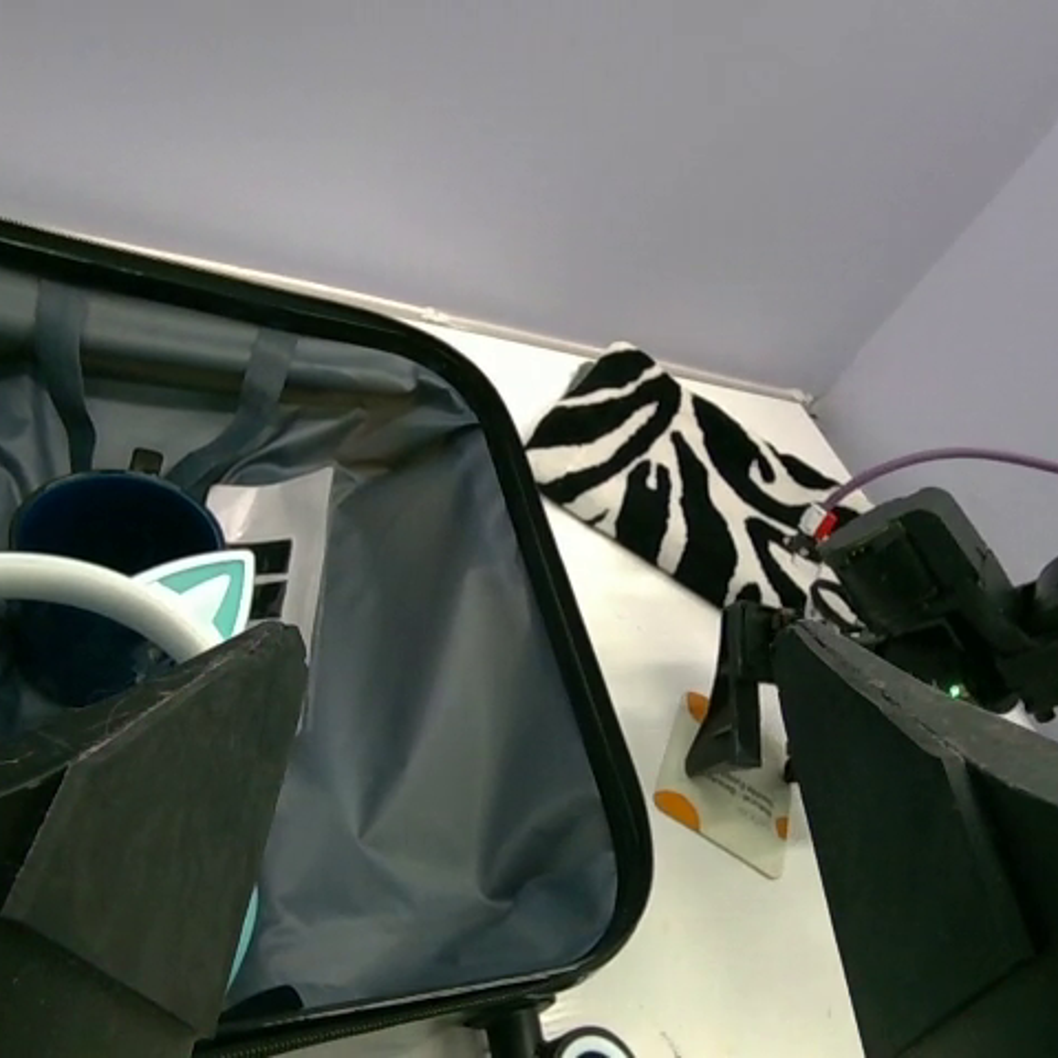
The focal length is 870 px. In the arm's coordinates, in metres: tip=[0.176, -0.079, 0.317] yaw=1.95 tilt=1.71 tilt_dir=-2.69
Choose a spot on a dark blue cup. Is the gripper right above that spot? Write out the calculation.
Dark blue cup: pixel (128, 523)
Going straight down, the gripper lands at: (265, 1022)
Offset right in the image ≈ -0.118 m
Offset up in the image ≈ 0.223 m
Image right, in the arm's axes = (cos(yaw), sin(yaw)) = (cos(1.95), sin(1.95)) = (-0.370, 0.929)
Image up, in the arm's axes = (-sin(yaw), cos(yaw)) = (-0.929, -0.370)
Move = offset right · image right + offset up · image up = -0.118 · (-0.370, 0.929) + 0.223 · (-0.929, -0.370) = (-0.164, -0.192) m
Target = tip + move = (0.176, -0.079) + (-0.164, -0.192) = (0.012, -0.271) m
Length of the move = √((-0.164)² + (-0.192)²) = 0.253 m
Lined up (within 0.02 m)? 0.253 ≥ 0.02, so no
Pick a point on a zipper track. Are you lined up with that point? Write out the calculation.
Zipper track: pixel (34, 252)
Going straight down, the gripper lands at: (265, 1022)
Offset right in the image ≈ -0.216 m
Offset up in the image ≈ 0.338 m
Image right, in the arm's axes = (cos(yaw), sin(yaw)) = (cos(1.95), sin(1.95)) = (-0.370, 0.929)
Image up, in the arm's axes = (-sin(yaw), cos(yaw)) = (-0.929, -0.370)
Move = offset right · image right + offset up · image up = -0.216 · (-0.370, 0.929) + 0.338 · (-0.929, -0.370) = (-0.234, -0.326) m
Target = tip + move = (0.176, -0.079) + (-0.234, -0.326) = (-0.058, -0.405) m
Length of the move = √((-0.234)² + (-0.326)²) = 0.401 m
Lined up (within 0.02 m)? 0.401 ≥ 0.02, so no
